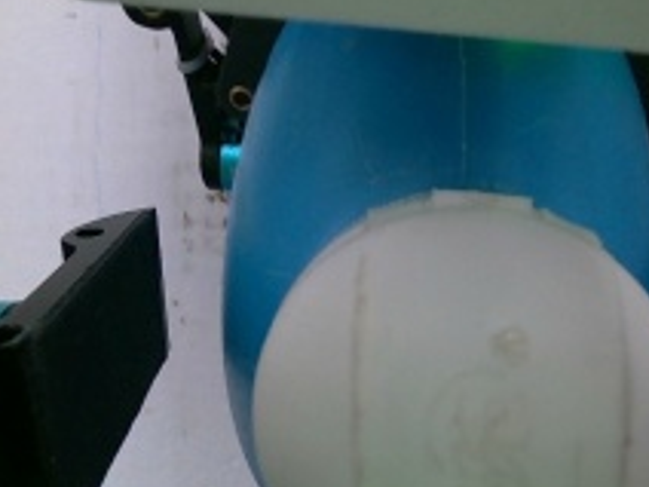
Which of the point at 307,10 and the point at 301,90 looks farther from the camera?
the point at 301,90

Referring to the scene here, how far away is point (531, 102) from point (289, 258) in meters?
0.036

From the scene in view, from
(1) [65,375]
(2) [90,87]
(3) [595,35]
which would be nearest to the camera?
(3) [595,35]

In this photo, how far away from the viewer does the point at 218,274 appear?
0.955 ft

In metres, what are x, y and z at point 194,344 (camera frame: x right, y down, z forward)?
(-0.057, 0.044, 0.295)

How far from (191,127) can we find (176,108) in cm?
1.0

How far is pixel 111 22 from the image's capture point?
288 mm

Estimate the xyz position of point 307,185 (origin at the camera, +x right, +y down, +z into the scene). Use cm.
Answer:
(-0.2, -0.7, 8.4)

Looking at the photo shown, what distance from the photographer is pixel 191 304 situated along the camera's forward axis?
293 millimetres

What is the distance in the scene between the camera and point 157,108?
288 mm

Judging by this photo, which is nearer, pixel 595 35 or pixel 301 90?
pixel 595 35

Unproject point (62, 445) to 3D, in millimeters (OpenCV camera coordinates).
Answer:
(-30, 23, 77)

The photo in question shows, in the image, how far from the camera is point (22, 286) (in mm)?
300

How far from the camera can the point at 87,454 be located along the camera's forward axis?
0.082 metres

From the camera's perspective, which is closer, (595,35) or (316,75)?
(595,35)

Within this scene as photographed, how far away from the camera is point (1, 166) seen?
29.7 centimetres

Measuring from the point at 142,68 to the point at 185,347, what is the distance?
4.83 inches

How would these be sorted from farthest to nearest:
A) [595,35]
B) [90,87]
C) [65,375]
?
[90,87] > [65,375] > [595,35]

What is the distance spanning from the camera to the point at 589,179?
83 millimetres

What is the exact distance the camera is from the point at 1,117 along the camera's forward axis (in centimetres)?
29.6

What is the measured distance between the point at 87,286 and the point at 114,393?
0.055 feet

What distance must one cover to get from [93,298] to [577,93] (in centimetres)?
6.6
